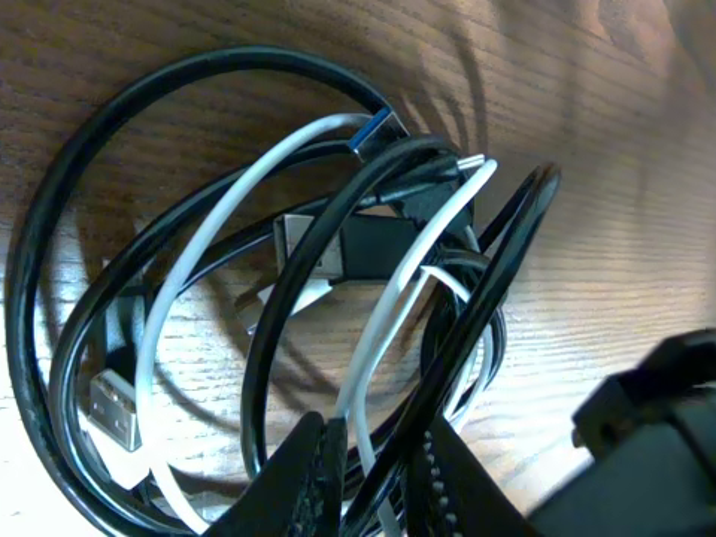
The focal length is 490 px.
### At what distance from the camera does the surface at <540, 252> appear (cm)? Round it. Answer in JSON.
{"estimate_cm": 19}

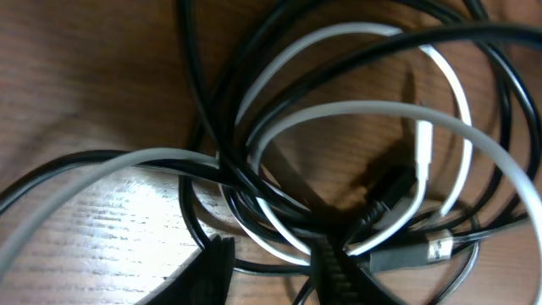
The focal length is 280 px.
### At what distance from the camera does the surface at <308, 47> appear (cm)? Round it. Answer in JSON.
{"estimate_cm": 10}

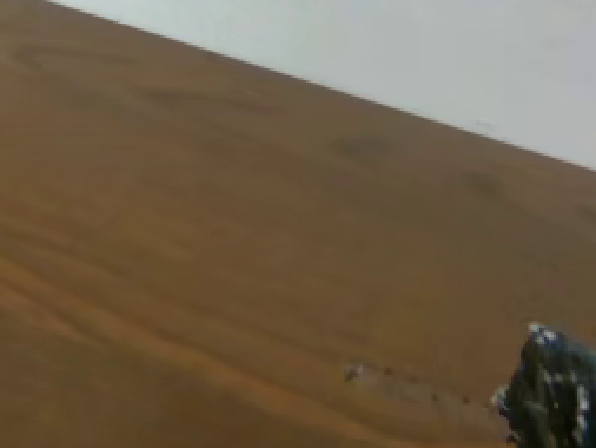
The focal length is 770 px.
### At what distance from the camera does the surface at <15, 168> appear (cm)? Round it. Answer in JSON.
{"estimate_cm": 40}

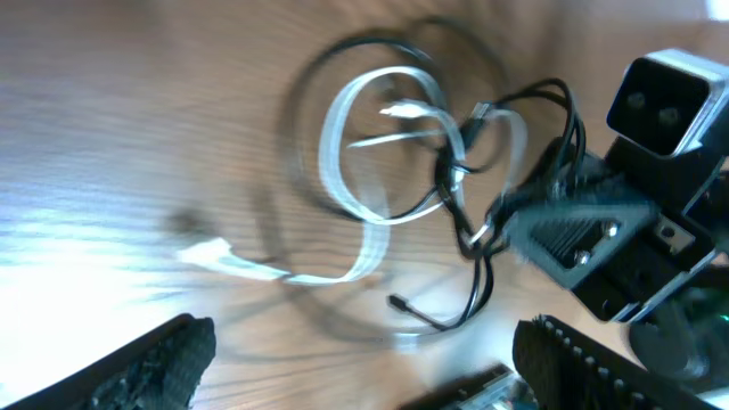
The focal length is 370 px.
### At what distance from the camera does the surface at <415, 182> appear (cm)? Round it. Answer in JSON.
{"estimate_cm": 33}

